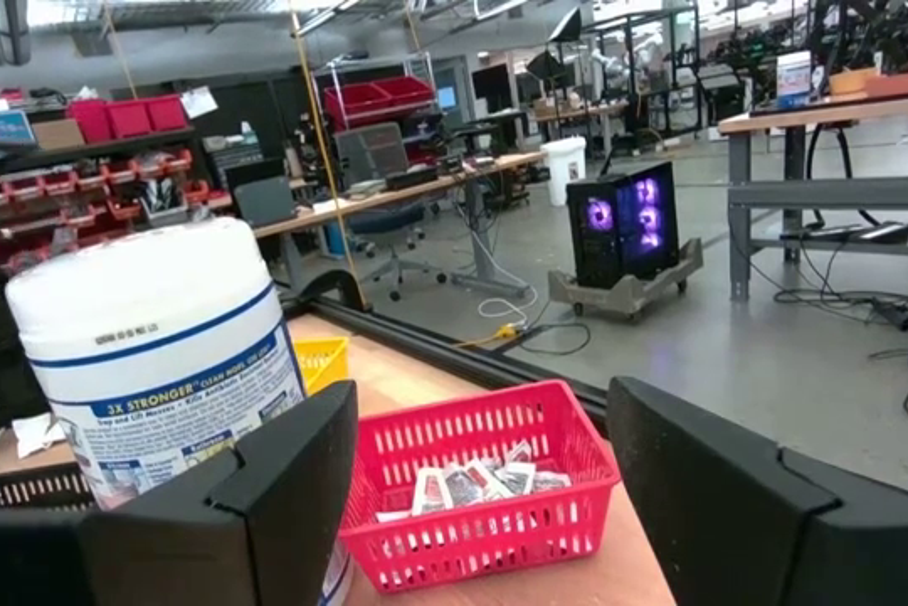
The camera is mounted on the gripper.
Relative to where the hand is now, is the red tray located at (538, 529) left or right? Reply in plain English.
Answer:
The red tray located at (538, 529) is positioned to the gripper's right.
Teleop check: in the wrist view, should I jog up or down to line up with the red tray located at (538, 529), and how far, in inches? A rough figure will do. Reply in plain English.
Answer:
In the tool frame, the up-or-down offset from the tool line to the red tray located at (538, 529) is 6 inches down.
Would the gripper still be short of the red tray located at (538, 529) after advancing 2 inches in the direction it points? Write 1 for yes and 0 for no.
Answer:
1
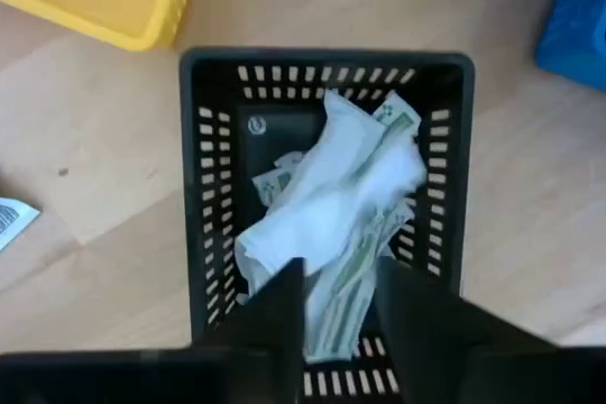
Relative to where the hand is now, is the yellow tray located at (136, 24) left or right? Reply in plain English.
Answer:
The yellow tray located at (136, 24) is positioned to the gripper's left.
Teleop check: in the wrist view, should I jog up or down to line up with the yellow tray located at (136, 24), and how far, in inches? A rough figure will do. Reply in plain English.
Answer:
In the tool frame, the up-or-down offset from the tool line to the yellow tray located at (136, 24) is 3 inches up.
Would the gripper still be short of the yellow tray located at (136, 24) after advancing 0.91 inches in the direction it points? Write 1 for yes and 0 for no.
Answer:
1
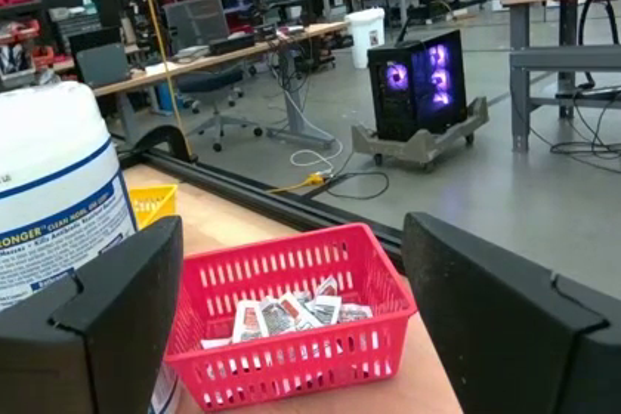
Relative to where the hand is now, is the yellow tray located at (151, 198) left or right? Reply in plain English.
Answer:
The yellow tray located at (151, 198) is positioned to the gripper's left.
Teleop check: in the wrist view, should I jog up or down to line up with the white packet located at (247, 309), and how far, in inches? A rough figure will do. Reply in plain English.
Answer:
In the tool frame, the up-or-down offset from the tool line to the white packet located at (247, 309) is 7 inches down.
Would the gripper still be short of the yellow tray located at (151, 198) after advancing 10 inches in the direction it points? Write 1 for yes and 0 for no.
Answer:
1
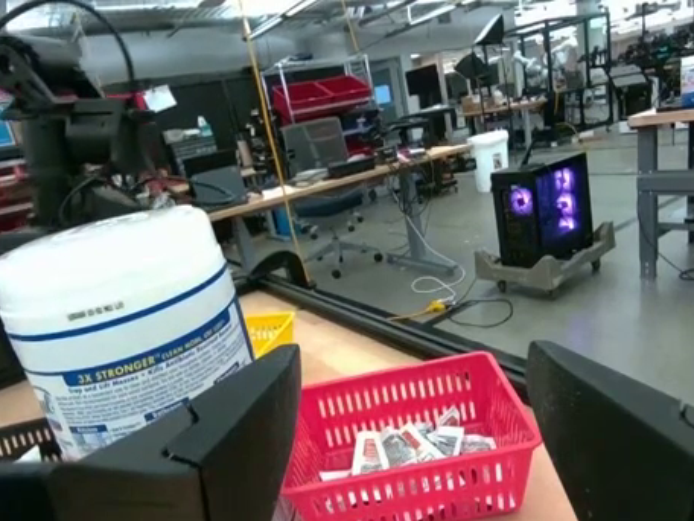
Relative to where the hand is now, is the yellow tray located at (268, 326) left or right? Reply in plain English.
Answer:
The yellow tray located at (268, 326) is positioned to the gripper's left.
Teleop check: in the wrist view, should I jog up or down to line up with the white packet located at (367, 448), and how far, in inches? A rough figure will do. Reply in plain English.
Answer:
In the tool frame, the up-or-down offset from the tool line to the white packet located at (367, 448) is 7 inches down.
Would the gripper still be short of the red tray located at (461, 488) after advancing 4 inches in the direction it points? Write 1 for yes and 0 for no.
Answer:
1
